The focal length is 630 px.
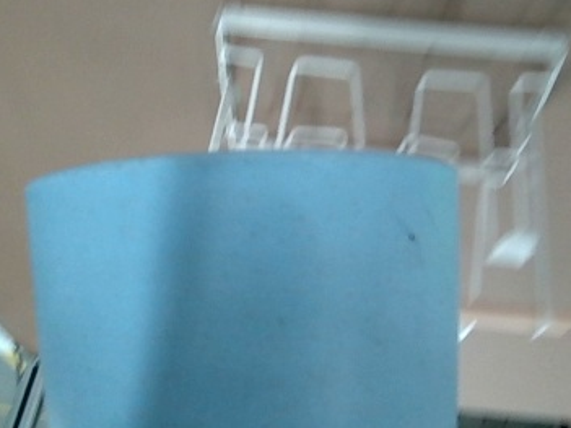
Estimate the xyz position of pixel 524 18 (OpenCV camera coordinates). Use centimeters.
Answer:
(15.1, -12.3, 39.8)

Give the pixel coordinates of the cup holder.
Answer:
(430,147)

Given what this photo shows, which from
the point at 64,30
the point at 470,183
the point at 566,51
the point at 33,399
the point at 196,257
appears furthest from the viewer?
the point at 33,399

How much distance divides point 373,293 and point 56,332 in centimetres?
4.8

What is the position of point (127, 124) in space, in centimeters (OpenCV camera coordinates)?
(-13.0, -7.4, 53.7)

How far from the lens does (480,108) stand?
1.517 feet

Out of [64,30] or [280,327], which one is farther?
[64,30]

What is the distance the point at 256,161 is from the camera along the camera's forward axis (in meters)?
0.079

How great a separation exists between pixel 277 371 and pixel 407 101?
41.1 centimetres

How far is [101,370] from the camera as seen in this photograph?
0.292 feet

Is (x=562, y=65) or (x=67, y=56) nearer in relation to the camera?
(x=562, y=65)

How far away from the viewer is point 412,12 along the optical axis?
0.407 m

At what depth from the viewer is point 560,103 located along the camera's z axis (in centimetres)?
44.9

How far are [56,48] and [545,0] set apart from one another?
0.340 metres

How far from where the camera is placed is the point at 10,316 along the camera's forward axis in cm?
92.1

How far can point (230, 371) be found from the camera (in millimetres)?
82

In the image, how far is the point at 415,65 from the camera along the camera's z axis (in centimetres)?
44.1

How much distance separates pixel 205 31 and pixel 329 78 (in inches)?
3.64
